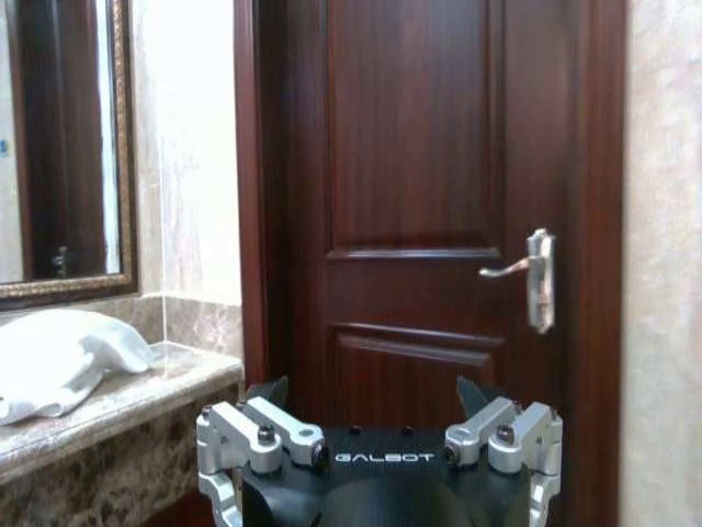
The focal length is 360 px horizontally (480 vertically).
Which one is closer to the lens, the spot at (65,179) or the white towel at (60,356), in this image? Format: JSON
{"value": "white towel at (60,356)"}
What's the camera's distance to the spot at (310,475), in centimetres? Format: JSON
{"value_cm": 11.6}
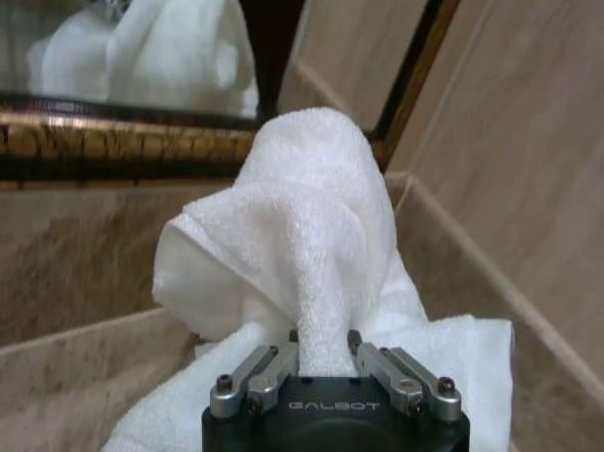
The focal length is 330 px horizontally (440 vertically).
Which one is closer to the lens, the spot at (414,162) or the spot at (202,301), in this image? Format: JSON
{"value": "spot at (202,301)"}
What's the camera's distance to the spot at (139,283), in centimetres? Format: JSON
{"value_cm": 32.5}
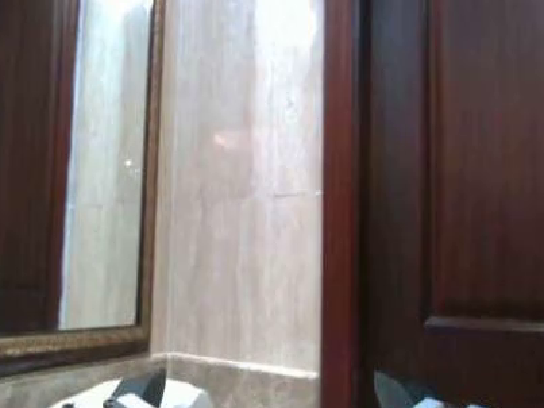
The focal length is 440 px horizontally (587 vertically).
Which one is closer to the lens, the spot at (191,216) or the spot at (42,166), in this image? Format: JSON
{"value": "spot at (191,216)"}
What's the camera's distance to the spot at (147,253), in centimetres? Format: JSON
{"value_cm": 95.5}
